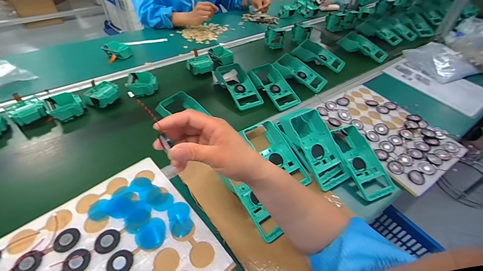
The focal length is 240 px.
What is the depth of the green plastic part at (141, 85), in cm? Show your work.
Edges: (125, 85), (158, 85)
Real size: about 9.9 cm
Apparent size = 158 - 125 = 33 px
Depth = focal length * real size / apparent size = 240 * 9.9 / 33 = 72.0 cm
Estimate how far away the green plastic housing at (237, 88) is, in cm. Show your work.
Edges: (223, 65), (255, 107)
Real size: about 16.0 cm
Apparent size = sqrt((255 - 223)^2 + (107 - 65)^2) = 53 px
Depth = focal length * real size / apparent size = 240 * 16.0 / 53 = 72.5 cm
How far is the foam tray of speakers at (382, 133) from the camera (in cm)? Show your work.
Edges: (342, 93), (441, 176)
Real size: about 33.9 cm
Apparent size = sqrt((441 - 342)^2 + (176 - 93)^2) = 129 px
Depth = focal length * real size / apparent size = 240 * 33.9 / 129 = 63.1 cm
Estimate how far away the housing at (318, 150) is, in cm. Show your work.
Edges: (294, 111), (337, 185)
Real size: about 19.4 cm
Apparent size = sqrt((337 - 294)^2 + (185 - 111)^2) = 86 px
Depth = focal length * real size / apparent size = 240 * 19.4 / 86 = 54.1 cm
